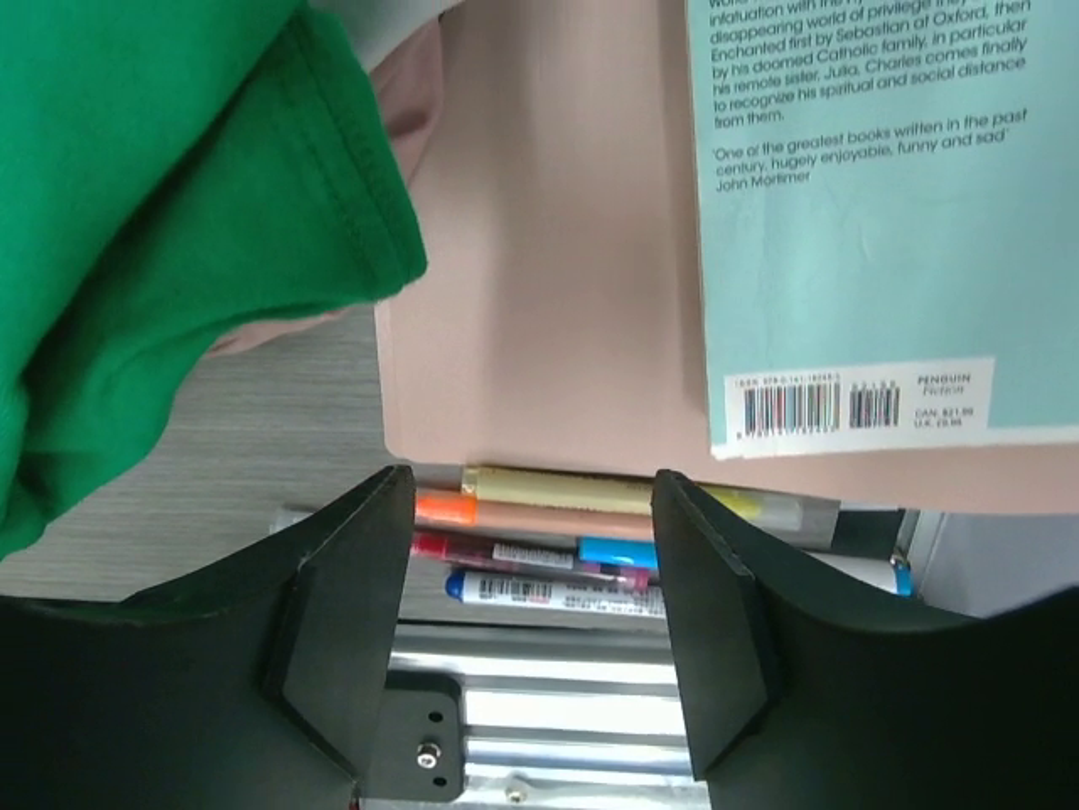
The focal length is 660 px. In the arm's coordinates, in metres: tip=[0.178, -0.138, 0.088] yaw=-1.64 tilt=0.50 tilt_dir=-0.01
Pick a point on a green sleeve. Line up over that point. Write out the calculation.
Green sleeve: pixel (154, 221)
Where the gripper would land: (542, 375)
Gap right in the picture ≈ -0.053 m
Gap up in the picture ≈ 0.061 m
Picture right, in the arm's axes = (cos(yaw), sin(yaw)) = (cos(-1.64), sin(-1.64)) = (-0.069, -0.998)
Picture up, in the arm's axes = (-sin(yaw), cos(yaw)) = (0.998, -0.069)
Move = gap right × picture right + gap up × picture up = -0.053 × (-0.069, -0.998) + 0.061 × (0.998, -0.069) = (0.065, 0.049) m
New position = tip + move = (0.178, -0.138) + (0.065, 0.049) = (0.243, -0.089) m
Length of the move = √(0.065² + 0.049²) = 0.081 m
Lined up to begin with (within 0.02 m)? 0.081 ≥ 0.02, so no
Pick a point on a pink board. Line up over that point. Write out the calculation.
Pink board: pixel (540, 253)
Where the gripper would land: (542, 375)
Gap right in the picture ≈ -0.001 m
Gap up in the picture ≈ 0.040 m
Picture right, in the arm's axes = (cos(yaw), sin(yaw)) = (cos(-1.64), sin(-1.64)) = (-0.069, -0.998)
Picture up, in the arm's axes = (-sin(yaw), cos(yaw)) = (0.998, -0.069)
Move = gap right × picture right + gap up × picture up = -0.001 × (-0.069, -0.998) + 0.040 × (0.998, -0.069) = (0.040, -0.002) m
New position = tip + move = (0.178, -0.138) + (0.040, -0.002) = (0.218, -0.140) m
Length of the move = √(0.040² + (-0.002)²) = 0.040 m
Lined up to begin with (within 0.02 m)? 0.040 ≥ 0.02, so no
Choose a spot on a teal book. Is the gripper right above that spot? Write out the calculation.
Teal book: pixel (860, 203)
Where the gripper would land: (542, 375)
Gap right in the picture ≈ 0.080 m
Gap up in the picture ≈ 0.060 m
Picture right, in the arm's axes = (cos(yaw), sin(yaw)) = (cos(-1.64), sin(-1.64)) = (-0.069, -0.998)
Picture up, in the arm's axes = (-sin(yaw), cos(yaw)) = (0.998, -0.069)
Move = gap right × picture right + gap up × picture up = 0.080 × (-0.069, -0.998) + 0.060 × (0.998, -0.069) = (0.054, -0.084) m
New position = tip + move = (0.178, -0.138) + (0.054, -0.084) = (0.232, -0.222) m
Length of the move = √(0.054² + (-0.084)²) = 0.100 m
Lined up (within 0.02 m)? 0.100 ≥ 0.02, so no
